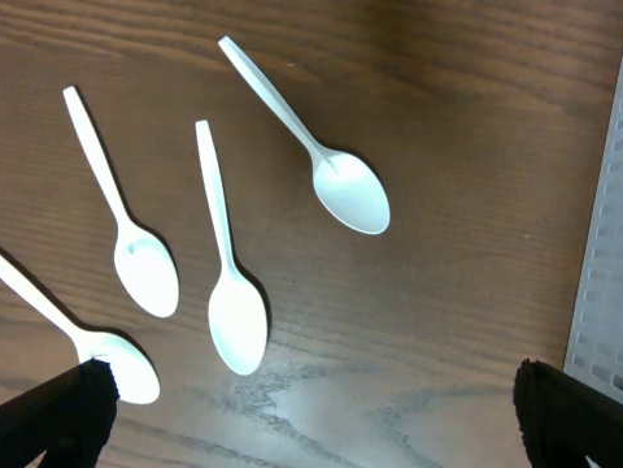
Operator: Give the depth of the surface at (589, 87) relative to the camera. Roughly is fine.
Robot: 0.27 m
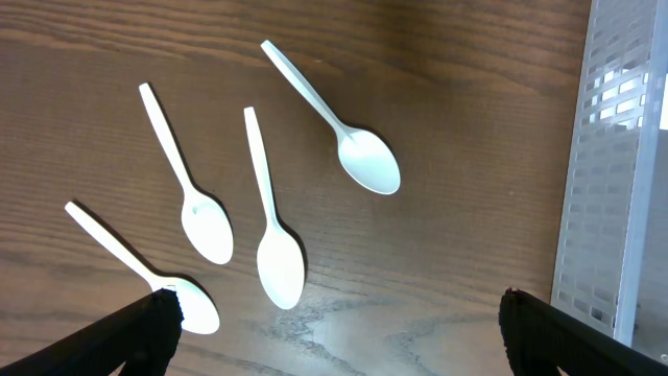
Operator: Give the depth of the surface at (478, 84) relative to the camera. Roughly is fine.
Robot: 0.28 m
